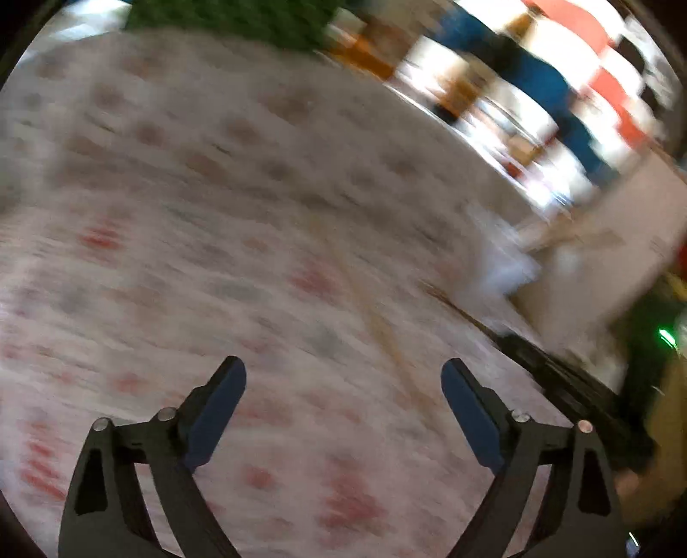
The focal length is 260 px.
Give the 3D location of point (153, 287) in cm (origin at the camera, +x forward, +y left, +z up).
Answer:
(12.7, 11.1, -0.1)

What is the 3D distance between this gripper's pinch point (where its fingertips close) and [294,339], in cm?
3.8

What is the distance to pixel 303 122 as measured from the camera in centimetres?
19.8

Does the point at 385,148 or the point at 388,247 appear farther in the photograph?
the point at 388,247

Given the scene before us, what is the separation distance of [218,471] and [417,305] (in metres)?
0.207

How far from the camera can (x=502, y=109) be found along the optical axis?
241 millimetres

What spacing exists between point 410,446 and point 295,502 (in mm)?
83

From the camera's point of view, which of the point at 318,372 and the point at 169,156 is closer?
the point at 318,372

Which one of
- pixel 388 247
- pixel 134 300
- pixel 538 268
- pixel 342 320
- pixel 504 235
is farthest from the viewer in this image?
pixel 538 268

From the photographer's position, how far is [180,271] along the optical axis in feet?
0.472

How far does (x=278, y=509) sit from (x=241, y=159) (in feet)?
0.868

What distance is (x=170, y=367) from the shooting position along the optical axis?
0.108 m

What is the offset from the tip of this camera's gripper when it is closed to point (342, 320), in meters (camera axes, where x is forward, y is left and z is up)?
(0.054, -0.001, 0.011)

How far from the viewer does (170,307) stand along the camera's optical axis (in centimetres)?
12.7

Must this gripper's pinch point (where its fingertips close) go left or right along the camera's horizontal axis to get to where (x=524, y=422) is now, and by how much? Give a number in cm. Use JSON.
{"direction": "right", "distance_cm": 5.7}

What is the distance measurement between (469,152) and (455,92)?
0.079 meters

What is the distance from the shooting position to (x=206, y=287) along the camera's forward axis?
14.7cm

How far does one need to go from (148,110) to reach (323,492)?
0.300m

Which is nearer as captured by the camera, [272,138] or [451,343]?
[272,138]

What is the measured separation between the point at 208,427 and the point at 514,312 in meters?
0.441

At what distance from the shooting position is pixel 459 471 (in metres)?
0.144

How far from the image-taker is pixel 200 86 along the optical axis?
14.3 centimetres

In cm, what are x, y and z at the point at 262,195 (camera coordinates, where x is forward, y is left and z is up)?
(23.0, 7.4, 8.6)

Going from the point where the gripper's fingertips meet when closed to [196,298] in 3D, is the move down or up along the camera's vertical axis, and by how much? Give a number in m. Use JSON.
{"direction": "up", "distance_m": 0.028}

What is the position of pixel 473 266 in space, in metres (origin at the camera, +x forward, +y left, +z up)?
(0.267, -0.146, 0.022)

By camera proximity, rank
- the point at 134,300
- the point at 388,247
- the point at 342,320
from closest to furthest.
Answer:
the point at 134,300 → the point at 342,320 → the point at 388,247

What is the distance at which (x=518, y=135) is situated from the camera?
313 millimetres
